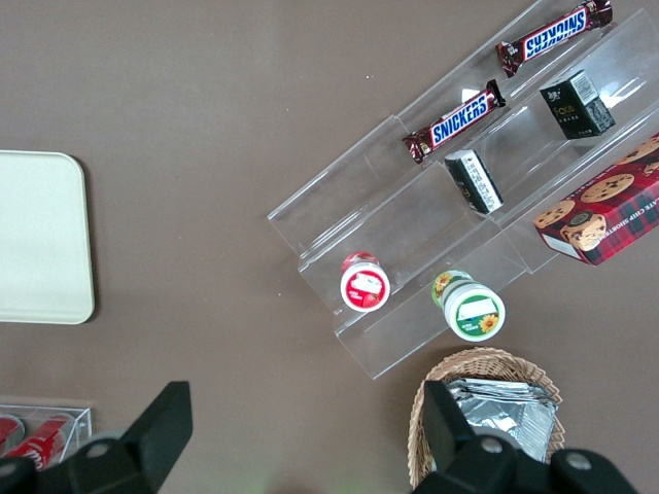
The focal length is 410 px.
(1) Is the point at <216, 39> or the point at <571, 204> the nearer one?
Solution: point at <571, 204>
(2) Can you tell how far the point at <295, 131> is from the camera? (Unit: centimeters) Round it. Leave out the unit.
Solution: 57
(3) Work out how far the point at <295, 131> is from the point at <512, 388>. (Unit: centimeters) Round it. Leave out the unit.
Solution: 48
